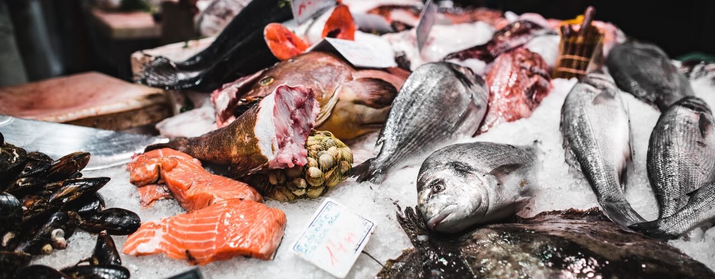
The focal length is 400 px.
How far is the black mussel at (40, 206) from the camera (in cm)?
49.9
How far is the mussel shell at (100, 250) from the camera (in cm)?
47.8
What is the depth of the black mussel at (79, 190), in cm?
53.2
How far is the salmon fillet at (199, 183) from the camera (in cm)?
58.4
